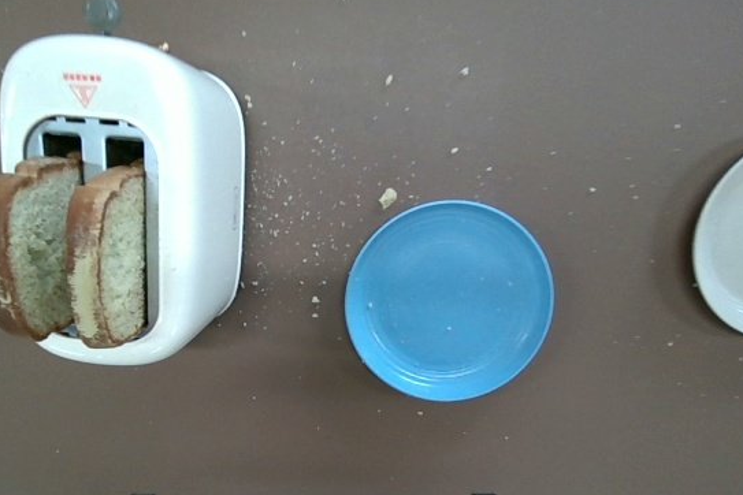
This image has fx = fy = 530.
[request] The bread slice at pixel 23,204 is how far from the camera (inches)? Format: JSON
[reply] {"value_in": 11.7}
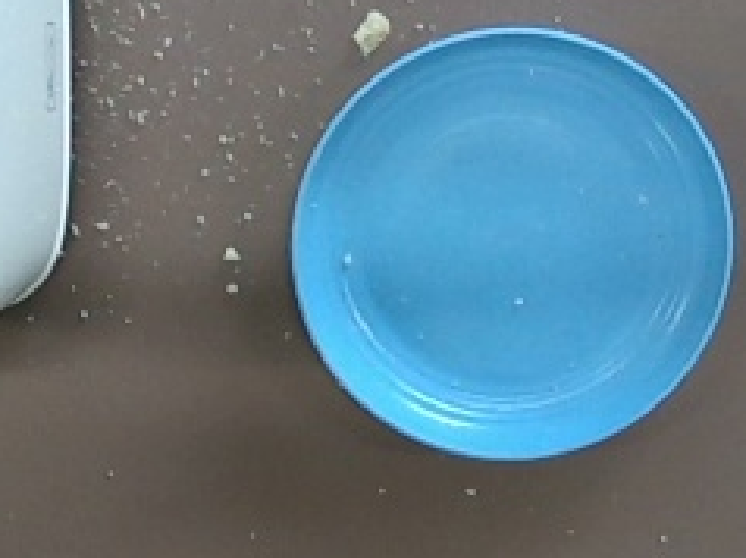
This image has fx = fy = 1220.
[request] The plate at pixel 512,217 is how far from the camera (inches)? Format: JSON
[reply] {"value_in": 22.0}
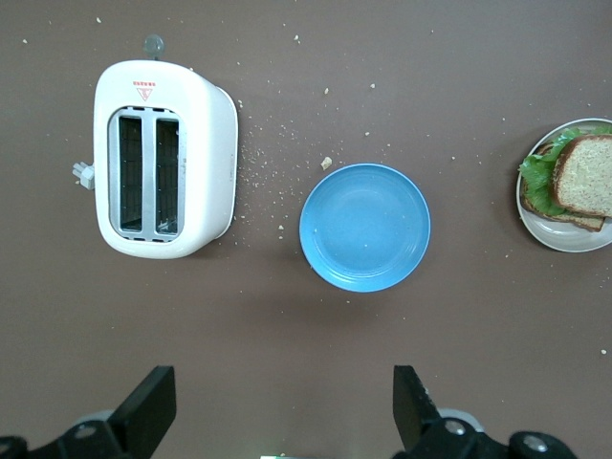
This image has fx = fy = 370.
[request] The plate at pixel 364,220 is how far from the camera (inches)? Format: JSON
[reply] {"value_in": 22.6}
